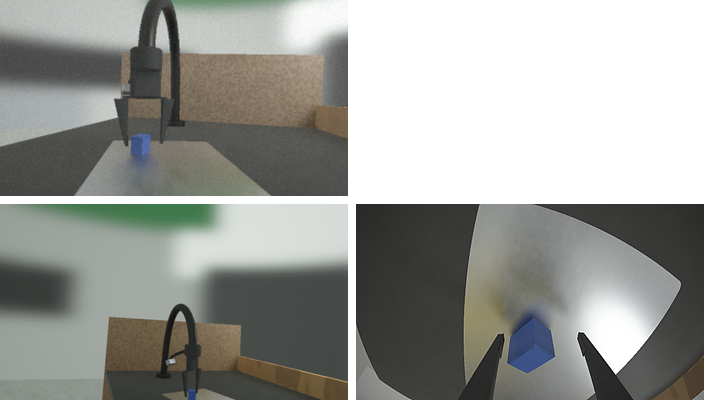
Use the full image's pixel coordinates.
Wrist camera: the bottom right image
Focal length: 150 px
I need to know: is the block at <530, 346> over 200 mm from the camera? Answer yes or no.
No

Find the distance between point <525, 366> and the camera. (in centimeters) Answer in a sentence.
Looking through the camera, point <525, 366> is about 14 cm away.

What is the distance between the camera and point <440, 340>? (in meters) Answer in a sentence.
In camera coordinates, point <440, 340> has a depth of 0.18 m.

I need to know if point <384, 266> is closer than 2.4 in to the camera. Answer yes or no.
No

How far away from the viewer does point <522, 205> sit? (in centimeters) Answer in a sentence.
The estimated depth of point <522, 205> from the camera is 11 cm.

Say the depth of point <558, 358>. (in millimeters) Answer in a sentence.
From the viewpoint of this photo, point <558, 358> is 200 mm away.

